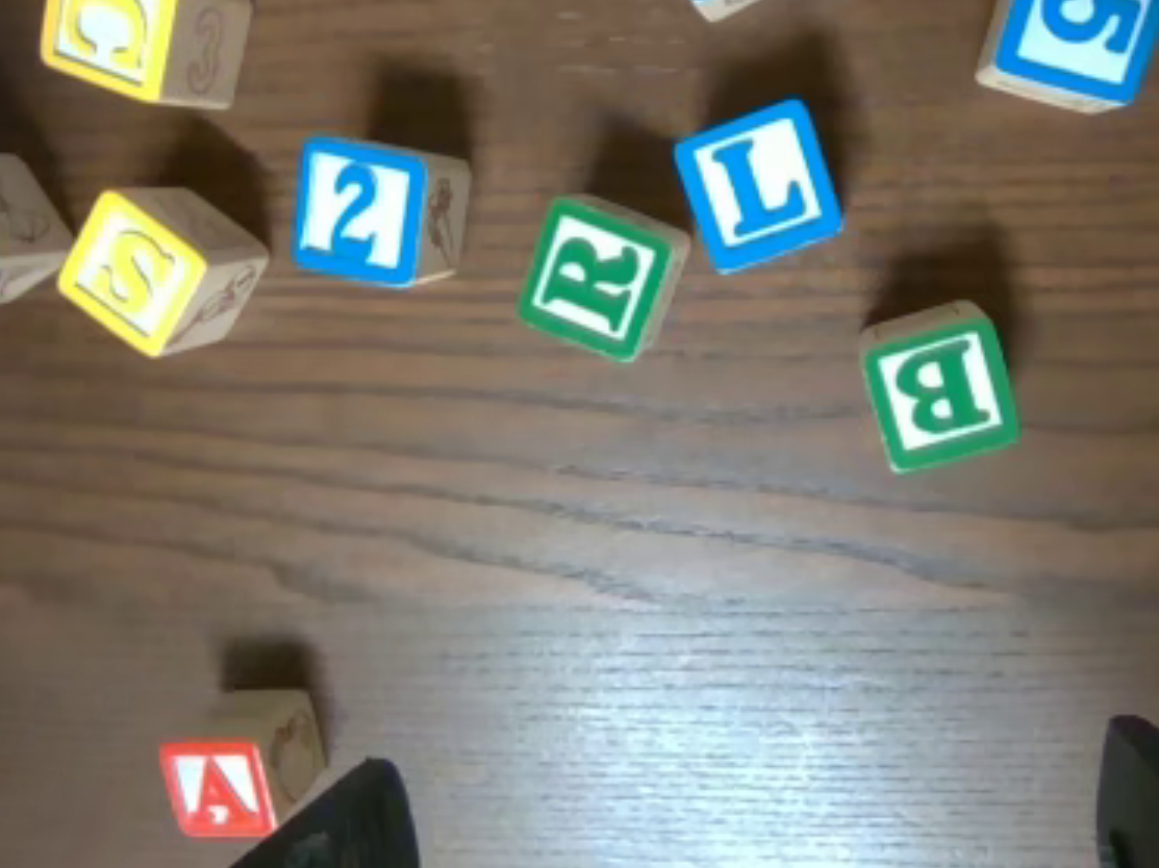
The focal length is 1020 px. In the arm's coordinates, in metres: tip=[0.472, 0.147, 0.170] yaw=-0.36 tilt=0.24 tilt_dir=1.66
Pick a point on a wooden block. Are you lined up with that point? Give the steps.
Wooden block: pixel (167, 266)
Spot straight below the gripper: (800, 445)
Gap right in the picture ~ -0.150 m
Gap up in the picture ~ 0.045 m
Picture right, in the arm's axes = (cos(yaw), sin(yaw)) = (cos(-0.36), sin(-0.36)) = (0.936, -0.352)
Picture up, in the arm's axes = (-sin(yaw), cos(yaw)) = (0.352, 0.936)
Move = gap right * picture right + gap up * picture up = -0.150 * (0.936, -0.352) + 0.045 * (0.352, 0.936) = (-0.125, 0.095) m
Target = tip + move = (0.472, 0.147) + (-0.125, 0.095) = (0.347, 0.242) m
Distance to move = sqrt((-0.125)**2 + 0.095**2) = 0.157 m
Lined up (within 0.02 m)? 0.157 >= 0.02, so no
